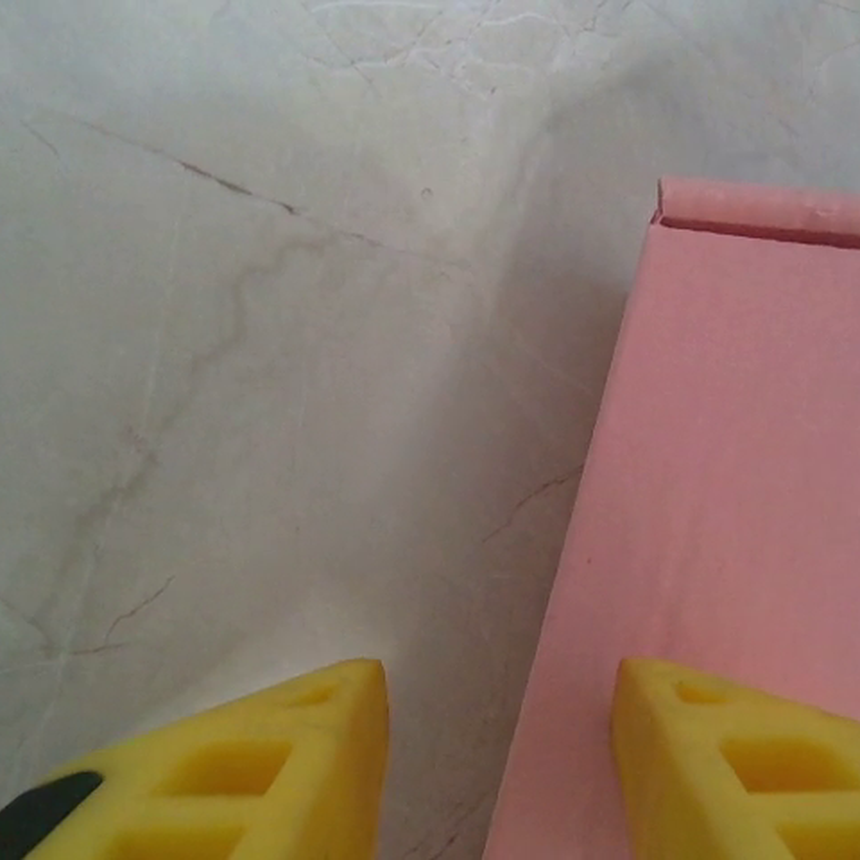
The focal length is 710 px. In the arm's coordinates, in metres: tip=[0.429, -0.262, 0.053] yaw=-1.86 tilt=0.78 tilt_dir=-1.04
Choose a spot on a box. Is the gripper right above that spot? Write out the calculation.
Box: pixel (848, 504)
Where the gripper would land: (401, 655)
Error right in the picture: about 0.042 m
Error up in the picture: about 0.025 m
Picture right, in the arm's axes = (cos(yaw), sin(yaw)) = (cos(-1.86), sin(-1.86)) = (-0.285, -0.958)
Picture up, in the arm's axes = (-sin(yaw), cos(yaw)) = (0.958, -0.285)
Move = error right * picture right + error up * picture up = 0.042 * (-0.285, -0.958) + 0.025 * (0.958, -0.285) = (0.012, -0.047) m
New position = tip + move = (0.429, -0.262) + (0.012, -0.047) = (0.441, -0.309) m
Distance to move = sqrt(0.012^2 + (-0.047)^2) = 0.049 m
Lined up (within 0.02 m)? 0.049 >= 0.02, so no
